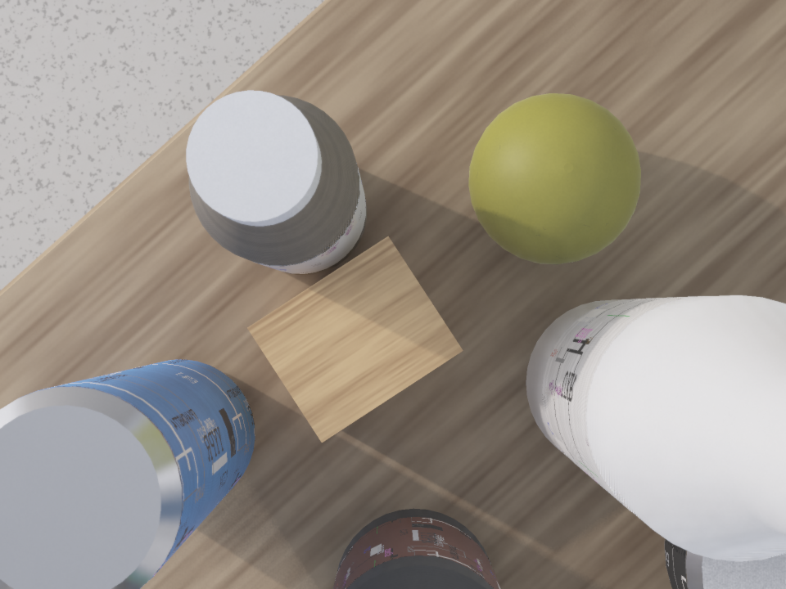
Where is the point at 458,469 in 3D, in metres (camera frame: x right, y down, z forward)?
(0.024, 0.063, 0.368)

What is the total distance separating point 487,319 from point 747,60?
133 millimetres

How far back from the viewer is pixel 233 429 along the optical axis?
0.320m

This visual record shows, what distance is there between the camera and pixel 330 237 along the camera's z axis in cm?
27.2

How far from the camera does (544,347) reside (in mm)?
346

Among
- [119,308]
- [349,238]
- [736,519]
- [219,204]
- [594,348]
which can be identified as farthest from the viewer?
[119,308]

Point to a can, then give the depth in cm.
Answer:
[116,473], 23.4 cm

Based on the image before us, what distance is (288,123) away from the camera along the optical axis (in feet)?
0.763

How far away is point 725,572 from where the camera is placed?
0.332 metres

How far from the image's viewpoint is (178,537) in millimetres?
243

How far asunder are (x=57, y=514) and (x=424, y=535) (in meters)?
0.128

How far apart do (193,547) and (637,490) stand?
0.197m

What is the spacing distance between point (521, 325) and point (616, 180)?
0.240 ft

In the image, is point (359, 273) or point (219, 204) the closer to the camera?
point (219, 204)

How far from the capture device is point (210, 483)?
274 millimetres

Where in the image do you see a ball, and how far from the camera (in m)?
(554, 178), 0.313 m

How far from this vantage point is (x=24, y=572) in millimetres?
234

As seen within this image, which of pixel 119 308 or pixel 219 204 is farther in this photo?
pixel 119 308

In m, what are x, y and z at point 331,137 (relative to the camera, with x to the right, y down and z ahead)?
(-0.016, -0.041, 0.263)
